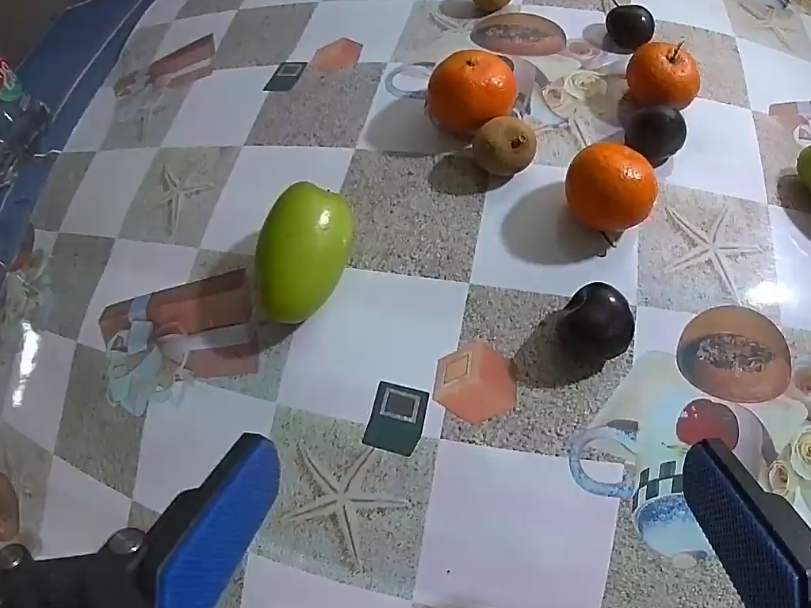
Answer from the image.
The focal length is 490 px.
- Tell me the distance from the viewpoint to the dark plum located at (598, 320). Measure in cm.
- 16.3 centimetres, roughly.
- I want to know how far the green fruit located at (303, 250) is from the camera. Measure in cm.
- Roughly 16.8 centimetres.
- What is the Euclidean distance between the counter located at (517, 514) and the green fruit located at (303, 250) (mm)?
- Looks like 121 millimetres.
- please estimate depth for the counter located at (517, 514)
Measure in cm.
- The depth is 15.8 centimetres.
